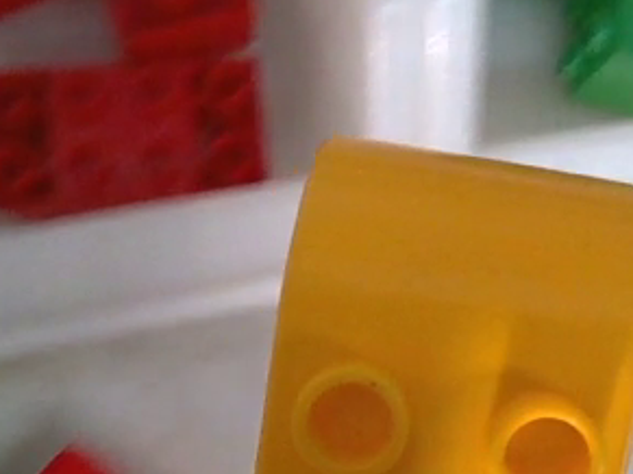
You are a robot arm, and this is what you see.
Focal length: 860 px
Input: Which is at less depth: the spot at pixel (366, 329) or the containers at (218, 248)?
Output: Closer: the spot at pixel (366, 329)
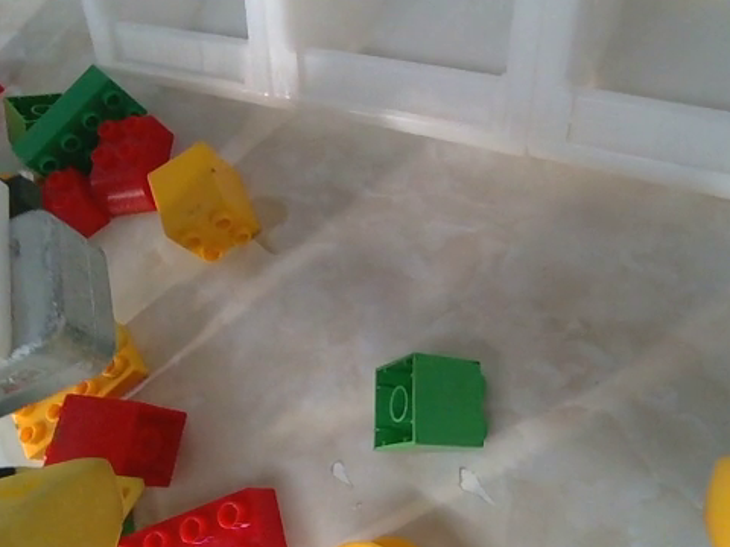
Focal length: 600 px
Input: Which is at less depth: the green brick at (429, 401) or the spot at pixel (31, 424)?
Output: Closer: the green brick at (429, 401)
